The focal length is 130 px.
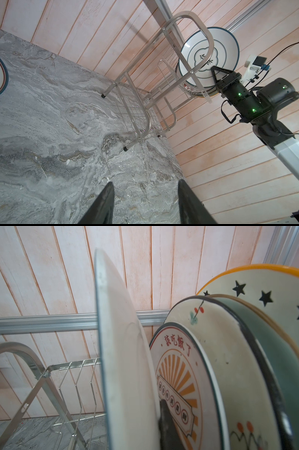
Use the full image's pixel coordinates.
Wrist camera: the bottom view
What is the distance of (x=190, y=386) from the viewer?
4.40 inches

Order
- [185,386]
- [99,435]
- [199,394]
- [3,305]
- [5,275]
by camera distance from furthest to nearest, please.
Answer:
[3,305] → [5,275] → [185,386] → [199,394] → [99,435]

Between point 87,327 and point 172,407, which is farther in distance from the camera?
point 87,327

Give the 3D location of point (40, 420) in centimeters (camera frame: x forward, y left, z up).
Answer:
(48.5, 41.7, -29.6)

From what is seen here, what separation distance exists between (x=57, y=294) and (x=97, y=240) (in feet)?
0.523

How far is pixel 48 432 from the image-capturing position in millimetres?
449

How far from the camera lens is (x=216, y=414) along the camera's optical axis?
0.071m

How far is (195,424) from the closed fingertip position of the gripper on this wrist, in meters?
0.042

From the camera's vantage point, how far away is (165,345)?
0.538 feet

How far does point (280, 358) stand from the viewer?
6.3 cm

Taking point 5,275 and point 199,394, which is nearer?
point 199,394

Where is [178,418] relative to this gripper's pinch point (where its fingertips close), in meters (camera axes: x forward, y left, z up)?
(0.031, -0.030, -0.027)

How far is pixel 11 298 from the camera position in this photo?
31.5 centimetres

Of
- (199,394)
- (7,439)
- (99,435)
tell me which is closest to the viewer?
(99,435)

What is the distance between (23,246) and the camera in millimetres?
271

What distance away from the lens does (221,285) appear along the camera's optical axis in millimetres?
144

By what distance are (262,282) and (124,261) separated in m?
0.275

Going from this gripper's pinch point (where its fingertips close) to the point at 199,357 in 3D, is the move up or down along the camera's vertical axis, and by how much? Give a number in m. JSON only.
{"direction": "up", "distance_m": 0.035}

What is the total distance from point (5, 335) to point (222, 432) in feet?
1.751

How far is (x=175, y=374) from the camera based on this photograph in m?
0.140

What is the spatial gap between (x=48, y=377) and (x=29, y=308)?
0.217m

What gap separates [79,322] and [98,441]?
0.968 ft

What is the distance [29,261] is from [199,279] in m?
0.402

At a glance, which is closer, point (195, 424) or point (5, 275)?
point (195, 424)

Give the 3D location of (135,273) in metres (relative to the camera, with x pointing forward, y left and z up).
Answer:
(0.304, 0.035, 0.148)

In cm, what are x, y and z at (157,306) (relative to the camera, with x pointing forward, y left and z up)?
(34.4, -2.3, 8.2)

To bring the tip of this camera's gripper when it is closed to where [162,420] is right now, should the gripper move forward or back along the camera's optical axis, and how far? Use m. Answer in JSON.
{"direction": "back", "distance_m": 0.017}
